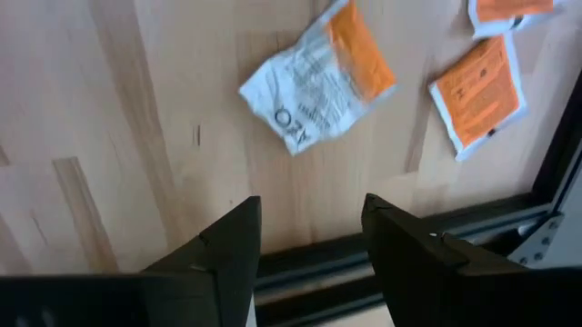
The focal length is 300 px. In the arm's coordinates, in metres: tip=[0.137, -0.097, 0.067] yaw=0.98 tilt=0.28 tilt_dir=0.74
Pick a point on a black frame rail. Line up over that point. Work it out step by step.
Black frame rail: pixel (342, 298)
Where the gripper would land: (270, 138)
Error right in the picture ≈ 0.056 m
Error up in the picture ≈ -0.141 m
Picture right, in the arm's axes = (cos(yaw), sin(yaw)) = (cos(0.98), sin(0.98)) = (0.557, 0.830)
Picture up, in the arm's axes = (-sin(yaw), cos(yaw)) = (-0.830, 0.557)
Move = error right × picture right + error up × picture up = 0.056 × (0.557, 0.830) + (-0.141) × (-0.830, 0.557) = (0.148, -0.032) m
Target = tip + move = (0.137, -0.097) + (0.148, -0.032) = (0.285, -0.129) m
Distance to move = √(0.148² + (-0.032)²) = 0.151 m
Lined up before the move (within 0.02 m)? 0.151 ≥ 0.02, so no
